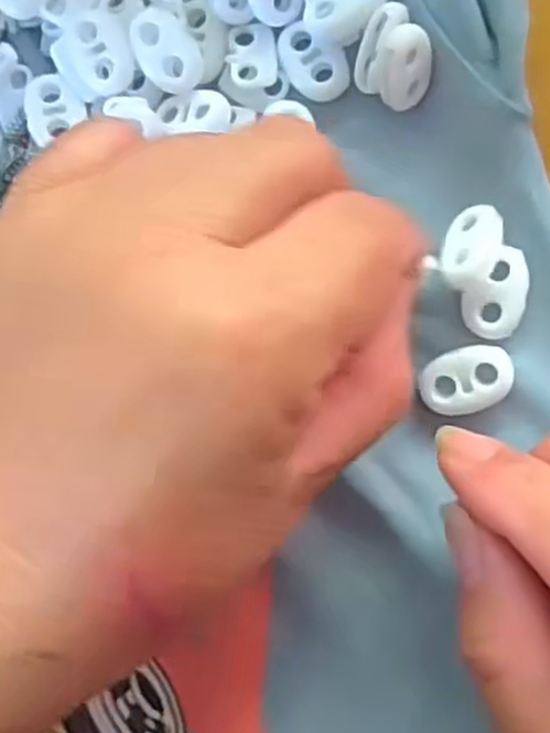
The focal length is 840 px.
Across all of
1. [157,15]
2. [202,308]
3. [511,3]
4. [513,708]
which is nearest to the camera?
[202,308]

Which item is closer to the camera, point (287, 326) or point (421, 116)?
point (287, 326)

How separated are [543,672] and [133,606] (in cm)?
7.9

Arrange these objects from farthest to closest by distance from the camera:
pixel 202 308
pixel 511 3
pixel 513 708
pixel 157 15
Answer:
pixel 157 15 → pixel 511 3 → pixel 513 708 → pixel 202 308

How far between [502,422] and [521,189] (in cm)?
5.6

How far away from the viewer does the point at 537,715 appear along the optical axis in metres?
0.16

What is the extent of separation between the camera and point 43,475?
0.14 m

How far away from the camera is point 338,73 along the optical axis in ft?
0.68

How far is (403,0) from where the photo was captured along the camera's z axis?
0.640 feet

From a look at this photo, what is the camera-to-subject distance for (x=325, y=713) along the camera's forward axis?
0.21 m

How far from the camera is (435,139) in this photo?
0.20 metres

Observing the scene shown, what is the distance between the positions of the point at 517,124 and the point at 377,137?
3.6 cm

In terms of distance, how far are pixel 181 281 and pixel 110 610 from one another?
54mm

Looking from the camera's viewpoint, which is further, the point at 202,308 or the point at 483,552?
the point at 483,552

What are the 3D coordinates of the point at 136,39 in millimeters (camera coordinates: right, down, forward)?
(-35, -83, 210)

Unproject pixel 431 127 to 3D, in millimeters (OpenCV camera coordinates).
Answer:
(39, -59, 203)

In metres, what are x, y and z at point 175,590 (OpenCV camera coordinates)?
(-0.016, 0.037, 0.143)

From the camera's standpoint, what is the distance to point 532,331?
0.20 metres

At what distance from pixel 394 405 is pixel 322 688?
0.267ft

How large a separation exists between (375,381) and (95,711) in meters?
0.12

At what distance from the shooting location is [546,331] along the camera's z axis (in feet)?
0.65

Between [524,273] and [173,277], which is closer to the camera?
[173,277]

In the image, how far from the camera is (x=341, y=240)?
0.480 feet
